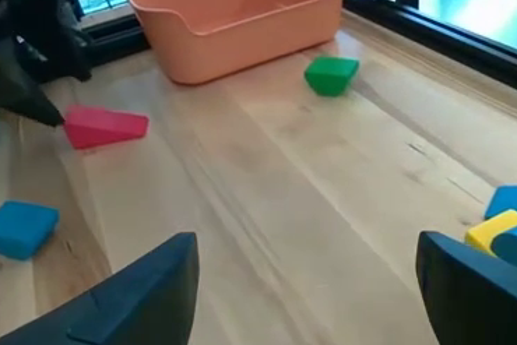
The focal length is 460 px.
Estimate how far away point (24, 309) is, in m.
0.25
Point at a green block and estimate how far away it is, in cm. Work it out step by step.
Position in the image: (331, 71)
Opposite edges: (305, 74), (351, 78)
Apparent span = sqrt((351 - 305)^2 + (78 - 74)^2) = 46 px
Physical span ≈ 3.7 cm
Distance from the camera = focal length * physical span / apparent span = 460 * 3.7 / 46 = 37.0 cm
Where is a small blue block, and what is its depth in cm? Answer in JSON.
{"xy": [17, 228], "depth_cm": 27.3}
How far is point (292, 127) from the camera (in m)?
0.35
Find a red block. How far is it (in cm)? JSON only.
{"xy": [98, 127], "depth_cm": 35.9}
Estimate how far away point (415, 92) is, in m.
0.36
